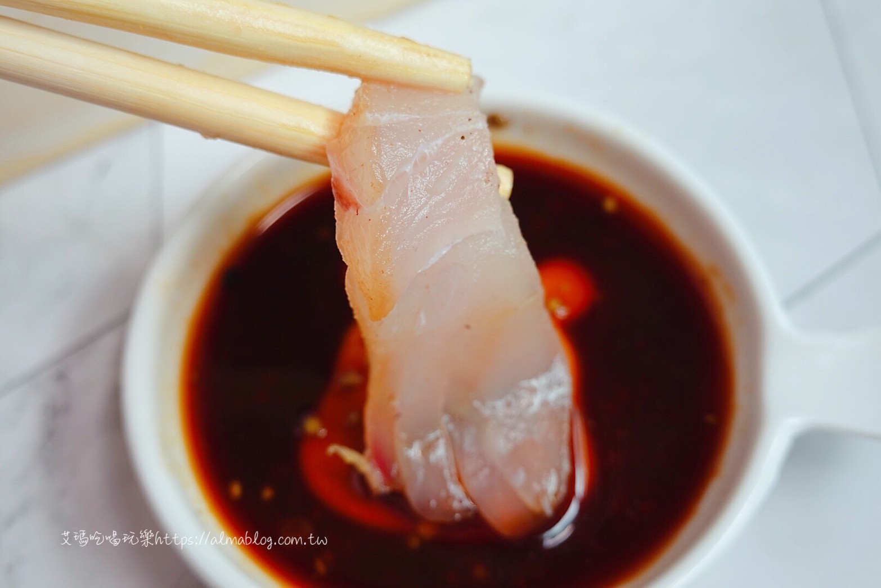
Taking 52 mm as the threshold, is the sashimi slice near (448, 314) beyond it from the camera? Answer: Yes.
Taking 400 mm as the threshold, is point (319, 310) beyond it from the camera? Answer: No.
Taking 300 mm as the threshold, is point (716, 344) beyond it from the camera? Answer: No.
